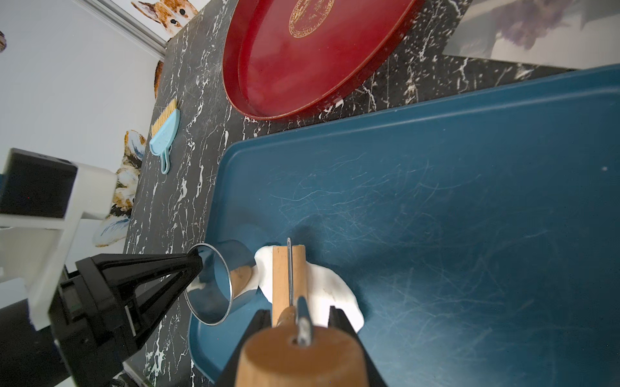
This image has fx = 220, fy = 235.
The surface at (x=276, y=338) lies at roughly 7.1 centimeters from the camera.
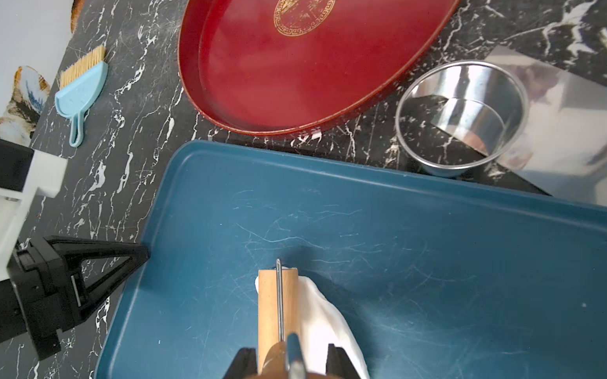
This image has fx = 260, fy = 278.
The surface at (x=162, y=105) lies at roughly 31.8 centimeters from the camera.
